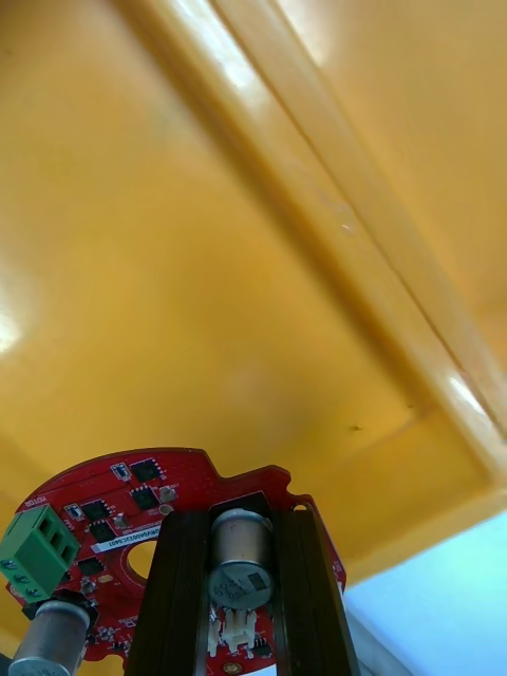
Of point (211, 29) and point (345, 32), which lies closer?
point (211, 29)

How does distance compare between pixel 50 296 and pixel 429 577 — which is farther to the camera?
pixel 429 577

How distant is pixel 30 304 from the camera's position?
0.752ft

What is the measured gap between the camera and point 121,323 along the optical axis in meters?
0.234

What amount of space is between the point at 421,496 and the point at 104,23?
0.913ft

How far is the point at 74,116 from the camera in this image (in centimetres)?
19.4

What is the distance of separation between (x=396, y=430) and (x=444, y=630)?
0.683ft

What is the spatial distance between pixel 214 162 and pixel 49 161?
8.1cm

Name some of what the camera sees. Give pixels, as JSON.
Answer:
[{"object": "board", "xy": [115, 507]}]

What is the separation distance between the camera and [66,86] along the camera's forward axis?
189 mm

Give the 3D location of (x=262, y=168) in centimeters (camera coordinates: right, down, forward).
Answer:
(0.9, -7.8, 20.3)

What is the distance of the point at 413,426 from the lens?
259mm

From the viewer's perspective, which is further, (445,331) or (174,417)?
(174,417)

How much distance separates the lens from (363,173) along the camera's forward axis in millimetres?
146

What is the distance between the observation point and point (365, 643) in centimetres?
33.3

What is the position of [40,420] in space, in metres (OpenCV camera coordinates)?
(-0.127, 0.058, 0.258)

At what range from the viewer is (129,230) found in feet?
0.705

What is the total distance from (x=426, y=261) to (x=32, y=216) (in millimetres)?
189
